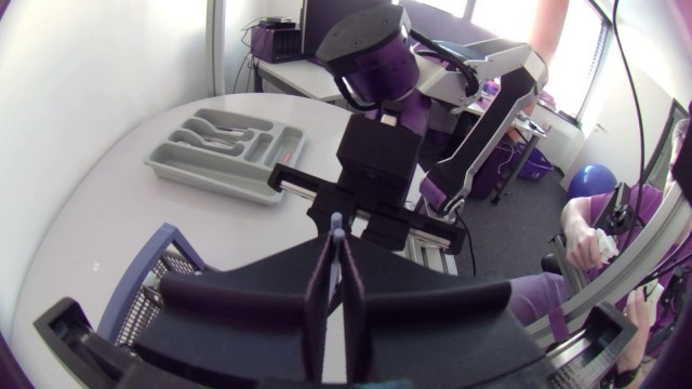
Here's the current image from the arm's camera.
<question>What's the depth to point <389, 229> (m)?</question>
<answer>Close to 0.166 metres.</answer>
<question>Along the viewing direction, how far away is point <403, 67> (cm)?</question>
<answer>Roughly 15.6 centimetres from the viewpoint.</answer>
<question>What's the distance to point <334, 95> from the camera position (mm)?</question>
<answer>It's about 997 millimetres away.</answer>
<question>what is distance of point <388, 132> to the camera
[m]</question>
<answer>It's roughly 0.132 metres from the lens.</answer>
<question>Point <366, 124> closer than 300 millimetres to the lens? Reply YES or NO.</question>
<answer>YES.</answer>
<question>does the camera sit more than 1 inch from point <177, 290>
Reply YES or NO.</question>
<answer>YES.</answer>
